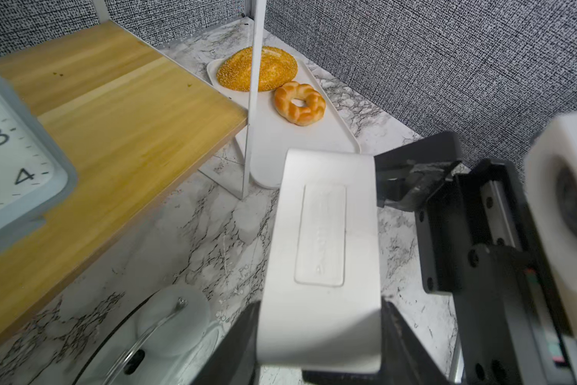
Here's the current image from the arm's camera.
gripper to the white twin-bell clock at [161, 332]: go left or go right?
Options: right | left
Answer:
left
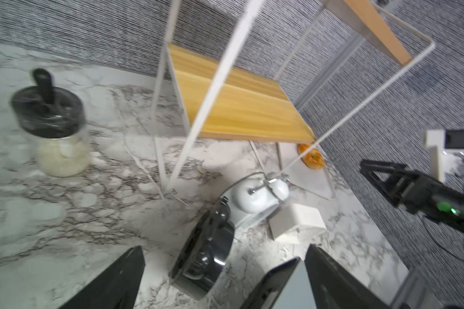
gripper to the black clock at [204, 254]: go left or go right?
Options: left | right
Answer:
left
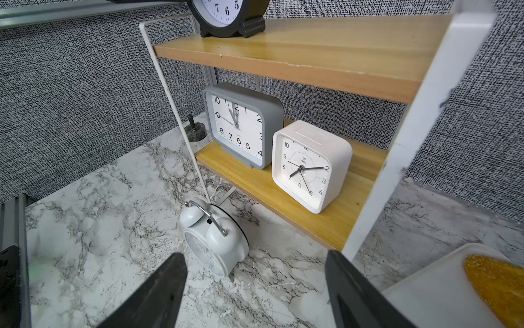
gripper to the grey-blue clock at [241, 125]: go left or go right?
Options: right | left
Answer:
left
